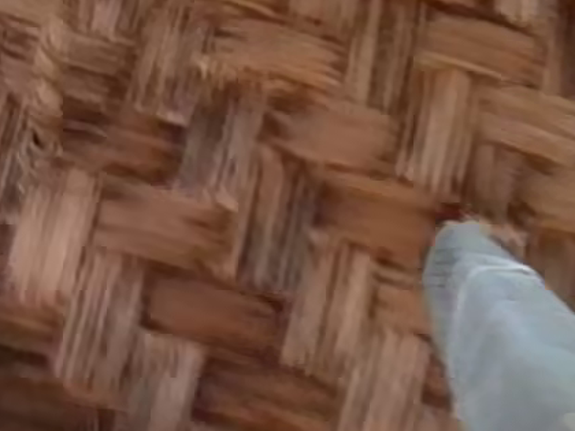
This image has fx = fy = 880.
### Give me the direct distance from pixel 110,293 to pixel 281,156. In centimetres, please. No need to be exact.
4cm

### How much distance separates the camera from pixel 327,240 in centimetres? No need to be exact.
18cm

### Looking at this photo, what's the depth of pixel 259,141 in centimetres? No need to be exact.
18cm

### So how far away from us is pixel 323,242 in this picture in centimetres? No need to be exact.
18cm

### So how far is pixel 327,240 from pixel 188,430 in centimetres? No need to be exact.
5cm

### Distance of pixel 110,293 from camera < 11cm? Return a boolean.
false

### distance from camera to pixel 188,430 in centimetres? No need to be exact.
17cm

### Pixel 25,257 closer than 7cm to the lens? Return a boolean.
false

